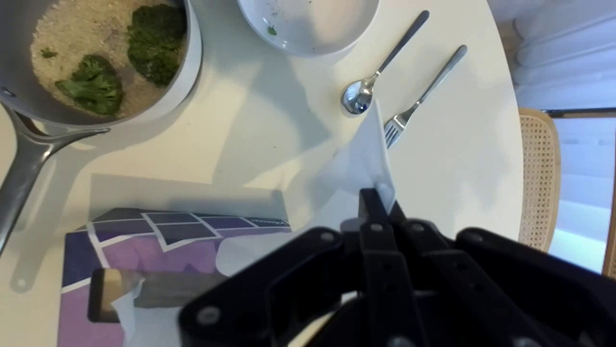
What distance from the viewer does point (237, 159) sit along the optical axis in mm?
475

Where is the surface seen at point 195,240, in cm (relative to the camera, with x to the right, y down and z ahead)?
(-11.7, 6.7, 35.8)

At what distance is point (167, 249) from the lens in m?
0.354

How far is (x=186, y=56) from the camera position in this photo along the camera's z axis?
34.2 centimetres

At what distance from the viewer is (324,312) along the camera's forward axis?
0.387ft

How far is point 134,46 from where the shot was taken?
411mm

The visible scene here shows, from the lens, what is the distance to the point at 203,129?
0.463m

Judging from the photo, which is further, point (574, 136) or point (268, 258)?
point (574, 136)

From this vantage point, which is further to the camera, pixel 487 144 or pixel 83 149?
pixel 487 144

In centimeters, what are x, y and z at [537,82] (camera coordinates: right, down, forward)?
(80.4, -32.5, 125.3)

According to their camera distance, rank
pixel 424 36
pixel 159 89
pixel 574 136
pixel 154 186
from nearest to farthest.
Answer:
pixel 159 89
pixel 154 186
pixel 424 36
pixel 574 136

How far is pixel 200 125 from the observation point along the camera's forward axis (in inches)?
18.20

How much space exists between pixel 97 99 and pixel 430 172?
1.467 ft

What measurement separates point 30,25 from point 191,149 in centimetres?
21.6

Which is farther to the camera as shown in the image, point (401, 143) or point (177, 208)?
point (401, 143)

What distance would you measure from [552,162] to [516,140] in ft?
1.628

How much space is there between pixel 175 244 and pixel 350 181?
238mm

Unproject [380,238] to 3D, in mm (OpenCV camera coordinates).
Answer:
(24, 22, 120)

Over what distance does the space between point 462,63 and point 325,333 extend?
20.54 inches

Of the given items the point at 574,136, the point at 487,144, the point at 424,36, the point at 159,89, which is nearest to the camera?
the point at 159,89

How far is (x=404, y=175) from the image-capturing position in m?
0.520

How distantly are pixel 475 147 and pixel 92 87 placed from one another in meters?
0.516

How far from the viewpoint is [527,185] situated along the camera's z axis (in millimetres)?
938
